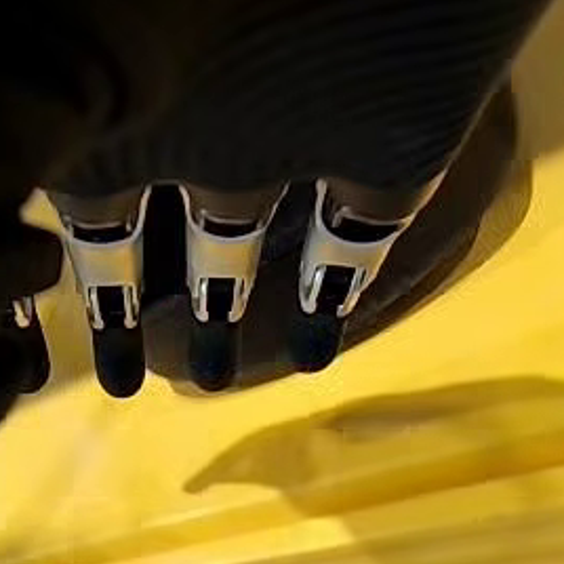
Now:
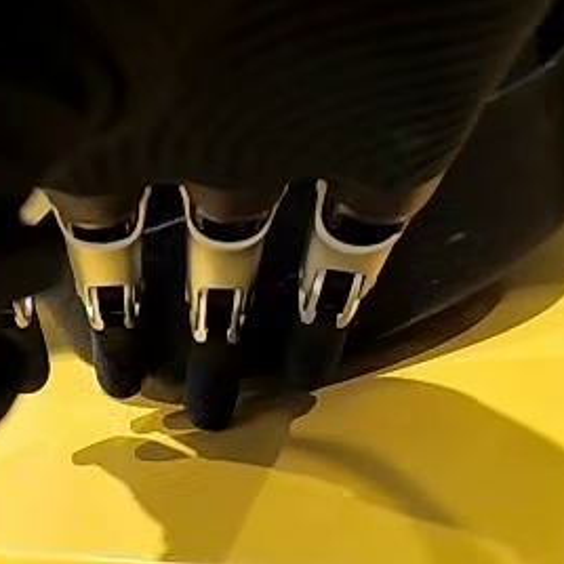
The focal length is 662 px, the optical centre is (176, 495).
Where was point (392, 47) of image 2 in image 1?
on the gripper
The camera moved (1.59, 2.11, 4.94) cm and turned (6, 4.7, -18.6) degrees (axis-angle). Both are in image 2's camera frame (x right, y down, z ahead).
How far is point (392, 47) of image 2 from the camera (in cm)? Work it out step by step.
Same point in image 1: it moves with the camera, so can't triangulate
Estimated depth ≈ 6.4 cm
